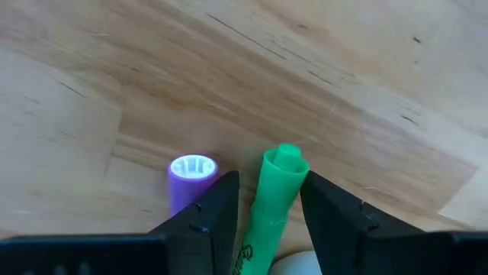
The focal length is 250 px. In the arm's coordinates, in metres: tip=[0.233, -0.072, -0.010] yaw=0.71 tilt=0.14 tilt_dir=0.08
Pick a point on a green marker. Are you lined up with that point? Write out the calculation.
Green marker: pixel (276, 200)
Where the gripper would land: (272, 180)
Gap right in the picture ≈ -0.001 m
Gap up in the picture ≈ -0.002 m
Picture right, in the arm's axes = (cos(yaw), sin(yaw)) = (cos(0.71), sin(0.71)) = (0.758, 0.652)
Picture up, in the arm's axes = (-sin(yaw), cos(yaw)) = (-0.652, 0.758)
Move = gap right × picture right + gap up × picture up = -0.001 × (0.758, 0.652) + (-0.002) × (-0.652, 0.758) = (0.001, -0.002) m
Target = tip + move = (0.233, -0.072) + (0.001, -0.002) = (0.234, -0.074) m
Distance to move = √(0.001² + (-0.002)²) = 0.002 m
Lined up (within 0.02 m)? 0.002 < 0.02, so yes
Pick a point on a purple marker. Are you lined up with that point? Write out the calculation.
Purple marker: pixel (190, 177)
Where the gripper would land: (272, 180)
Gap right in the picture ≈ -0.034 m
Gap up in the picture ≈ 0.009 m
Picture right, in the arm's axes = (cos(yaw), sin(yaw)) = (cos(0.71), sin(0.71)) = (0.758, 0.652)
Picture up, in the arm's axes = (-sin(yaw), cos(yaw)) = (-0.652, 0.758)
Move = gap right × picture right + gap up × picture up = -0.034 × (0.758, 0.652) + 0.009 × (-0.652, 0.758) = (-0.032, -0.015) m
Target = tip + move = (0.233, -0.072) + (-0.032, -0.015) = (0.201, -0.087) m
Distance to move = √((-0.032)² + (-0.015)²) = 0.035 m
Lined up (within 0.02 m)? 0.035 ≥ 0.02, so no
